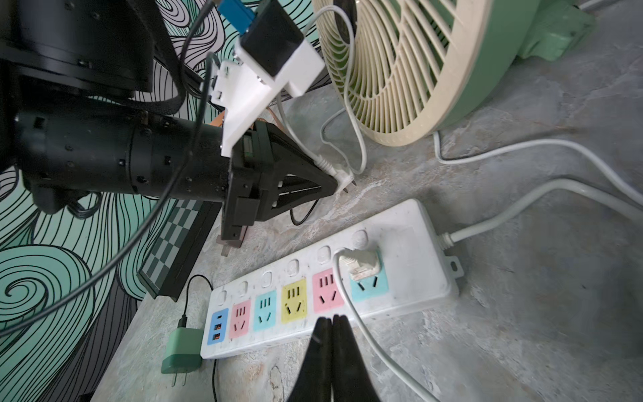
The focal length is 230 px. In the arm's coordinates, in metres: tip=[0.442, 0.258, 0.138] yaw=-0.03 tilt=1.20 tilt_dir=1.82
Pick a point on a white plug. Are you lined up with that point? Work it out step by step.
White plug: pixel (344, 178)
Spot straight below the gripper: (420, 353)
Offset right in the picture ~ -0.029 m
Offset up in the picture ~ 0.147 m
Picture right, in the arm's axes = (cos(yaw), sin(yaw)) = (cos(-0.03), sin(-0.03)) = (1.000, -0.030)
Picture up, in the arm's axes = (-sin(yaw), cos(yaw)) = (0.030, 1.000)
Move = offset right * picture right + offset up * picture up = -0.029 * (1.000, -0.030) + 0.147 * (0.030, 1.000) = (-0.025, 0.148) m
New position = tip + move = (0.442, 0.258) + (-0.025, 0.148) = (0.417, 0.406) m
Length of the move = sqrt((-0.025)**2 + 0.148**2) = 0.150 m
Lined up (within 0.02 m)? 0.150 >= 0.02, so no
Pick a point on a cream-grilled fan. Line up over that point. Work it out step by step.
Cream-grilled fan: pixel (399, 69)
Spot straight below the gripper: (420, 353)
Offset right in the picture ~ 0.058 m (measured in the arm's xy plane; from this camera angle, the point appears left of the landing spot)
Offset up in the picture ~ 0.158 m
Picture right, in the arm's axes = (cos(yaw), sin(yaw)) = (cos(-0.03), sin(-0.03)) = (1.000, -0.030)
Picture up, in the arm's axes = (-sin(yaw), cos(yaw)) = (0.030, 1.000)
Move = offset right * picture right + offset up * picture up = 0.058 * (1.000, -0.030) + 0.158 * (0.030, 1.000) = (0.063, 0.156) m
New position = tip + move = (0.442, 0.258) + (0.063, 0.156) = (0.505, 0.414) m
Length of the move = sqrt(0.063**2 + 0.156**2) = 0.168 m
Lined up to begin with (within 0.02 m)? 0.168 >= 0.02, so no
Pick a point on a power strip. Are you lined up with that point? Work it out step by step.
Power strip: pixel (411, 236)
Spot straight below the gripper: (420, 353)
Offset right in the picture ~ 0.022 m (measured in the arm's xy plane; from this camera angle, the point appears left of the landing spot)
Offset up in the picture ~ 0.072 m
Picture right, in the arm's axes = (cos(yaw), sin(yaw)) = (cos(-0.03), sin(-0.03)) = (1.000, -0.030)
Picture up, in the arm's axes = (-sin(yaw), cos(yaw)) = (0.030, 1.000)
Move = offset right * picture right + offset up * picture up = 0.022 * (1.000, -0.030) + 0.072 * (0.030, 1.000) = (0.024, 0.071) m
New position = tip + move = (0.442, 0.258) + (0.024, 0.071) = (0.466, 0.329) m
Length of the move = sqrt(0.024**2 + 0.071**2) = 0.075 m
Lined up (within 0.02 m)? 0.075 >= 0.02, so no
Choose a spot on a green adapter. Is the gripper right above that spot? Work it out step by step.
Green adapter: pixel (183, 352)
Spot straight below the gripper: (420, 353)
Offset right in the picture ~ -0.310 m
Offset up in the picture ~ 0.012 m
Picture right, in the arm's axes = (cos(yaw), sin(yaw)) = (cos(-0.03), sin(-0.03)) = (1.000, -0.030)
Picture up, in the arm's axes = (-sin(yaw), cos(yaw)) = (0.030, 1.000)
Move = offset right * picture right + offset up * picture up = -0.310 * (1.000, -0.030) + 0.012 * (0.030, 1.000) = (-0.310, 0.021) m
New position = tip + move = (0.442, 0.258) + (-0.310, 0.021) = (0.132, 0.279) m
Length of the move = sqrt((-0.310)**2 + 0.021**2) = 0.311 m
Lined up (within 0.02 m)? 0.311 >= 0.02, so no
